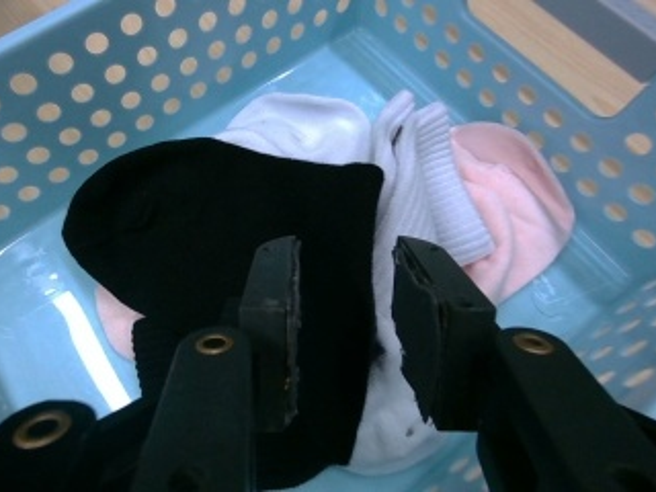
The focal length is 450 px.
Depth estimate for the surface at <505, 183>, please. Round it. 8 inches
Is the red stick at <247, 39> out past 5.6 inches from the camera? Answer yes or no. no red stick visible
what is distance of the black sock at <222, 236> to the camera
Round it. 7 inches
